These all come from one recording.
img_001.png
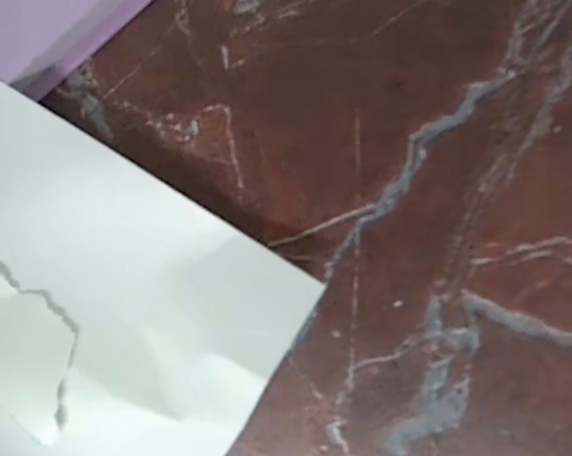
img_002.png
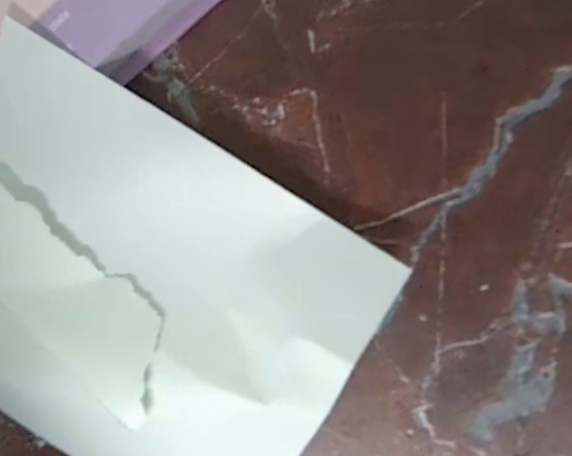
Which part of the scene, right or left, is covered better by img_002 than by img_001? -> left
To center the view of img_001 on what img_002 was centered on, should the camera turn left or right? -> left
